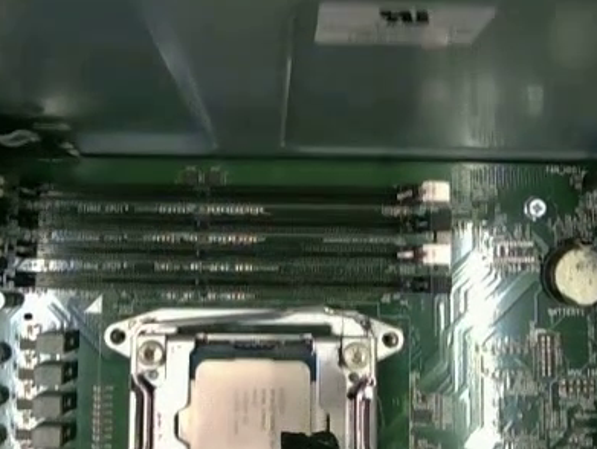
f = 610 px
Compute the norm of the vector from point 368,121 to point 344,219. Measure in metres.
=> 0.047 meters
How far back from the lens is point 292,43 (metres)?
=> 0.117 meters
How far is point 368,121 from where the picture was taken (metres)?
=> 0.174 meters
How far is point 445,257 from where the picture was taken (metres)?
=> 0.198 meters
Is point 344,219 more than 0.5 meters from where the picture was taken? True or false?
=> false
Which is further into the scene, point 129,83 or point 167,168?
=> point 167,168
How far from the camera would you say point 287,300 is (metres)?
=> 0.210 meters
